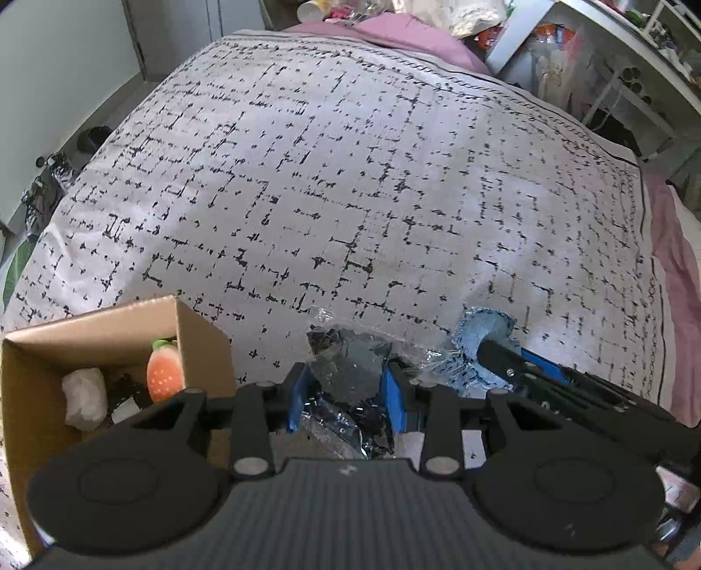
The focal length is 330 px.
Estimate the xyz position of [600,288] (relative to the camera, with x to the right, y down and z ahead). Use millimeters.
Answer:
(266, -4, 267)

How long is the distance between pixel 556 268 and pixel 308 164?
264mm

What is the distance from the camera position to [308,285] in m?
0.252

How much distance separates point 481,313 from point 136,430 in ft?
0.709

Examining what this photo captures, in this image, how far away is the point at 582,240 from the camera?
0.939 ft

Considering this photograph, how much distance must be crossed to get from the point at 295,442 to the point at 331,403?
89 millimetres

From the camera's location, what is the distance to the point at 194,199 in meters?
0.281

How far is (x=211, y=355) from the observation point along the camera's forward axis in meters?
0.176

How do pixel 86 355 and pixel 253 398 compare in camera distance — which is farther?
pixel 86 355

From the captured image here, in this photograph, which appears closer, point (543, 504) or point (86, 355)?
point (543, 504)

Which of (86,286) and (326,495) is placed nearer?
(326,495)

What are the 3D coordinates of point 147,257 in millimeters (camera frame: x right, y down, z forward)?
(-180, -31, 254)

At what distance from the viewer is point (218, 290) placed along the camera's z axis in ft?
0.811

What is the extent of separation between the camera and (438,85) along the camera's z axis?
1.258ft

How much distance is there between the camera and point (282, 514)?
4.6 cm

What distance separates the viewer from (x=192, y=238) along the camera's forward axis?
0.866ft

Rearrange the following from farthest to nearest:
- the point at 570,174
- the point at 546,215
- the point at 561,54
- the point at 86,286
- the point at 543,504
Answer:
the point at 561,54
the point at 570,174
the point at 546,215
the point at 86,286
the point at 543,504

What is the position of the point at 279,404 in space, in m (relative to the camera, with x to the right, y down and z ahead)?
(-0.021, 0.035, 0.098)

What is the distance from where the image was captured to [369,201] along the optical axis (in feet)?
0.946

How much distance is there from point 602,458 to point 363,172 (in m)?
0.300

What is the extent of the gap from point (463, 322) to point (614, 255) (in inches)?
10.00

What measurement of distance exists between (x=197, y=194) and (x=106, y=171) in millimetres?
145

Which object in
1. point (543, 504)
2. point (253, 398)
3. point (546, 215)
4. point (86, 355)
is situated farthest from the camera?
point (546, 215)
